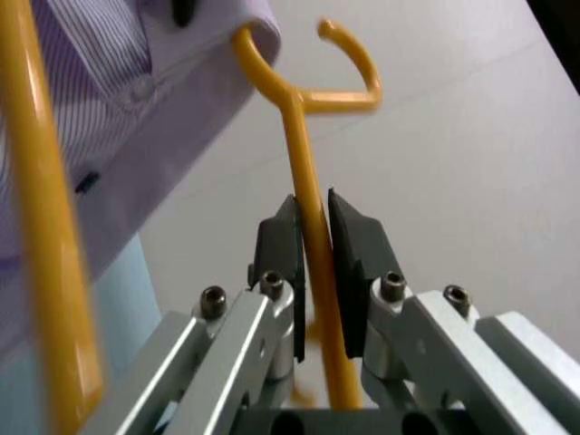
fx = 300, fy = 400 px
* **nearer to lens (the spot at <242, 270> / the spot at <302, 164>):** the spot at <302, 164>
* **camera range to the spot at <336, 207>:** 12.2 centimetres
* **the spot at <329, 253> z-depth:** 12.3 centimetres
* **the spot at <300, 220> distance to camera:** 12.4 centimetres
